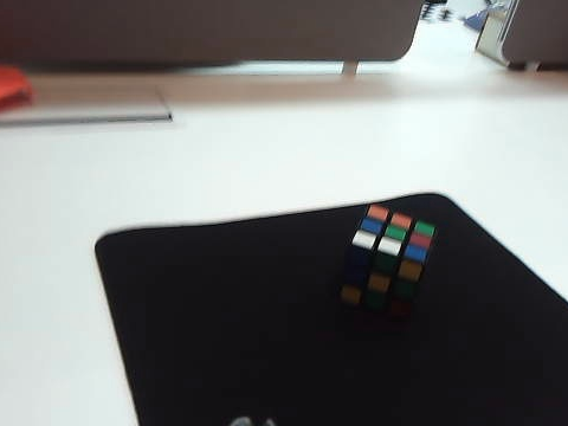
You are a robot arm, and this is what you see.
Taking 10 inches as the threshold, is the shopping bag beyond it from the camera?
no shopping bag in this image
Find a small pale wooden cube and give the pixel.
small pale wooden cube not visible
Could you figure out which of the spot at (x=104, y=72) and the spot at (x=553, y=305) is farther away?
spot at (x=104, y=72)
